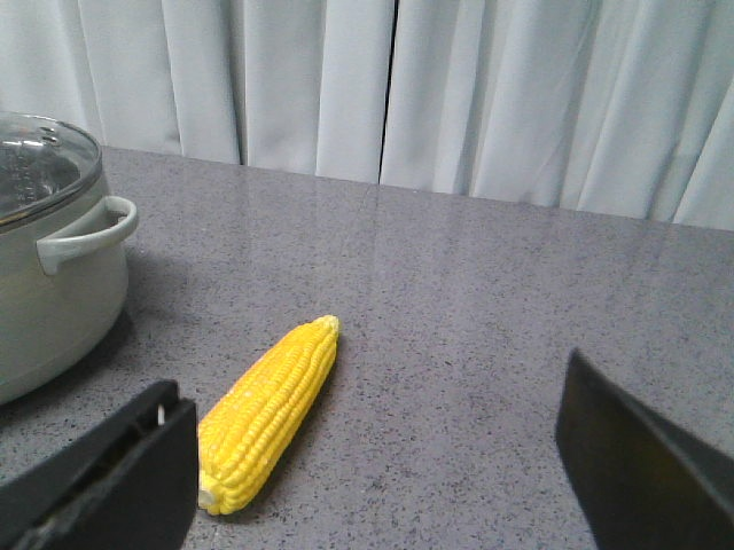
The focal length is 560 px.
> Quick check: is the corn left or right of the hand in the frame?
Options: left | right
left
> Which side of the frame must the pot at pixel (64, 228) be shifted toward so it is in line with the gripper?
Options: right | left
right
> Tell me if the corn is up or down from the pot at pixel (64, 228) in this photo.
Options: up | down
down
